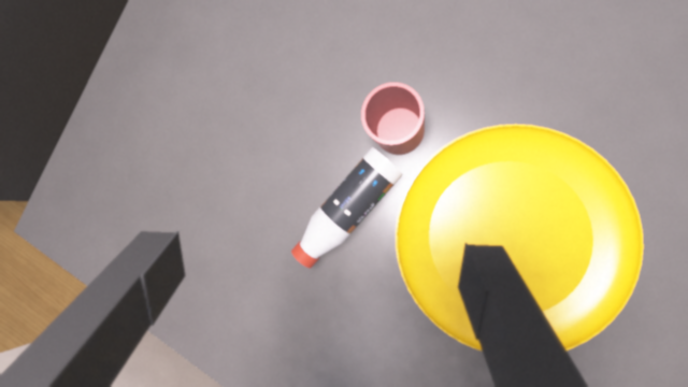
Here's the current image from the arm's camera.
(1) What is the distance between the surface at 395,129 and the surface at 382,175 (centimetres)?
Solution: 7 cm
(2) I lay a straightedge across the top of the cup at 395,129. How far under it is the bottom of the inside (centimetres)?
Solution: 8 cm
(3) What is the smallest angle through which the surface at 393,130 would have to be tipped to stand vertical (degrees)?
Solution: 90°
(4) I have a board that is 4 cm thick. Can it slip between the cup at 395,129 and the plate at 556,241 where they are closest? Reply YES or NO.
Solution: NO
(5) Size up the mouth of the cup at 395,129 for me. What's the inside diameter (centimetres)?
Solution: 5 cm
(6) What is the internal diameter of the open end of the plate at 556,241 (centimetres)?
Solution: 23 cm
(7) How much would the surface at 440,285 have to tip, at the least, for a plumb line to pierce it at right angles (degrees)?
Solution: 14°
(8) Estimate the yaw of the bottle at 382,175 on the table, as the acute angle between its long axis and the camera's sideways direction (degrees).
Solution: 48°
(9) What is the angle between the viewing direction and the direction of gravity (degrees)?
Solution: 12°
